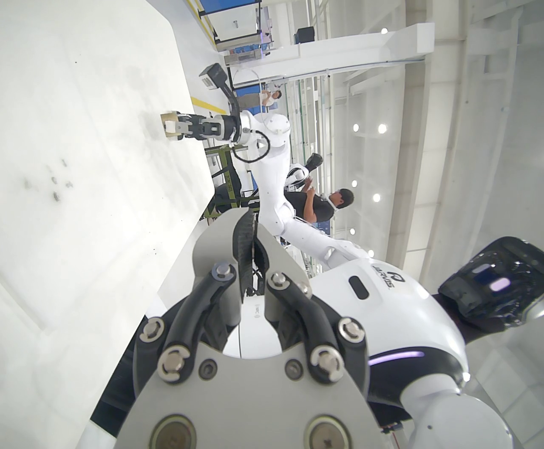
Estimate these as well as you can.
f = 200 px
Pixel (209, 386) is 0.219 m above the table.
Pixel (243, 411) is 0.229 m above the table.
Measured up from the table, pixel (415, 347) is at 0.446 m.
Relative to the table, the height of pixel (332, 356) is 0.254 m.
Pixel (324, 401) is 0.249 m above the table.
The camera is 0.242 m above the table.
